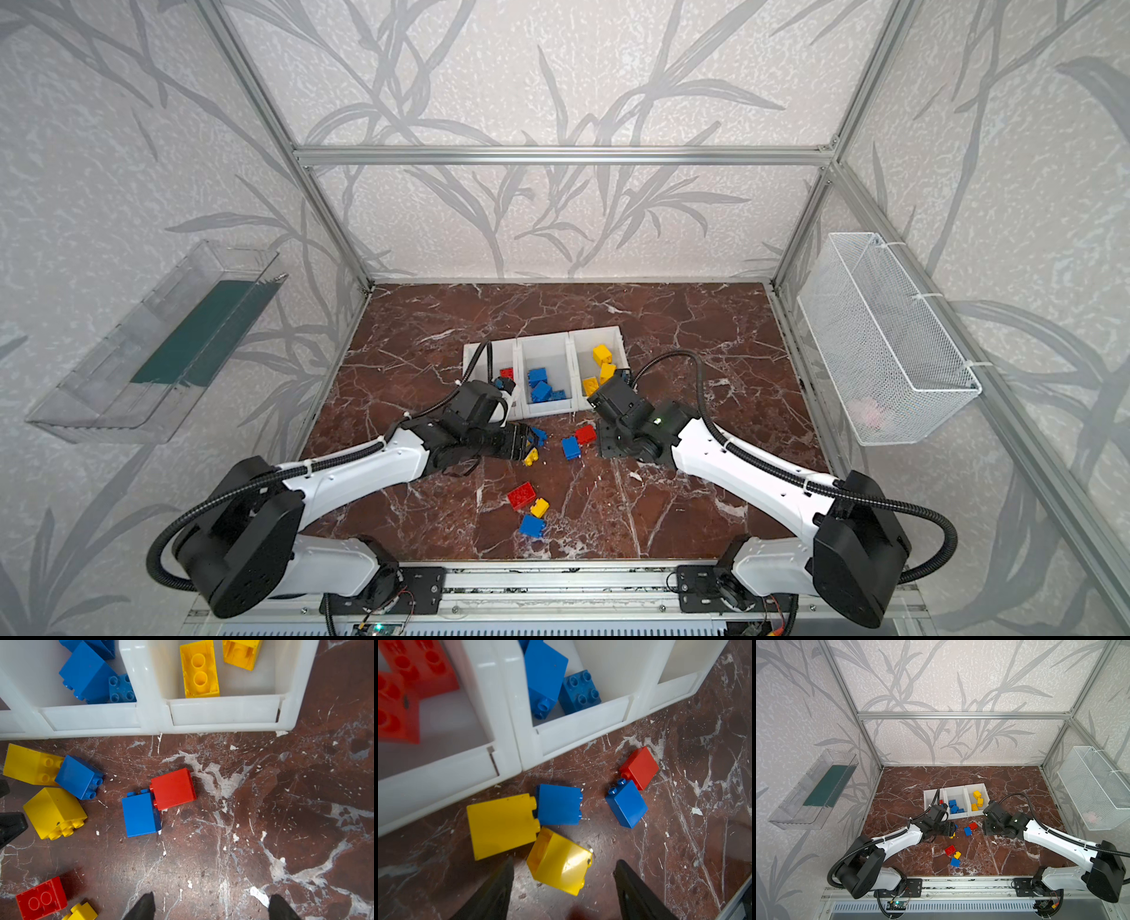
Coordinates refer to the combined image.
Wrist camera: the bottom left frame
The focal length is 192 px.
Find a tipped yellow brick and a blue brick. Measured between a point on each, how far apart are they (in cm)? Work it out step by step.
Tipped yellow brick: pixel (54, 810), depth ≈ 19.1 cm
Blue brick: pixel (77, 776), depth ≈ 20.5 cm
Difference in the image plane ≈ 3.5 cm
Depth difference = 20.5 - 19.1 = 1.4 cm
Distance = sqrt(difference in the image plane^2 + depth difference^2) = sqrt(3.5^2 + 1.4^2) = 3.8 cm
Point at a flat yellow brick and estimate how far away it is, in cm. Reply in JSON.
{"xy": [29, 764], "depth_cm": 19.5}
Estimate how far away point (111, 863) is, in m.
0.216
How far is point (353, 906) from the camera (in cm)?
18.4
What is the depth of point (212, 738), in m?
0.203
